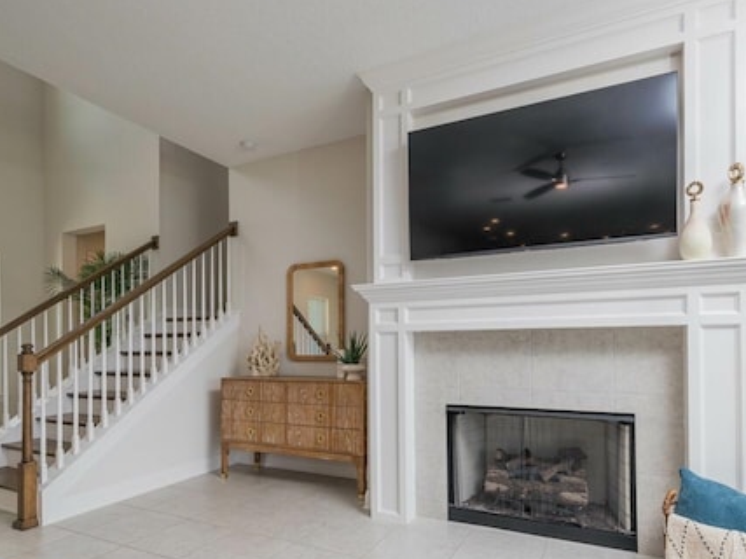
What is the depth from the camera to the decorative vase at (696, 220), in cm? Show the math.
Edges: (693, 180), (696, 260)
Real size parallel to the image plane ~ 37.5 cm
Size in pixels = sqrt((696 - 693)**2 + (260 - 180)**2) = 80 px
Focal length ~ 480 px
Depth = focal length * real size / size in pixels = 480 * 37.5 / 80 = 225.0 cm
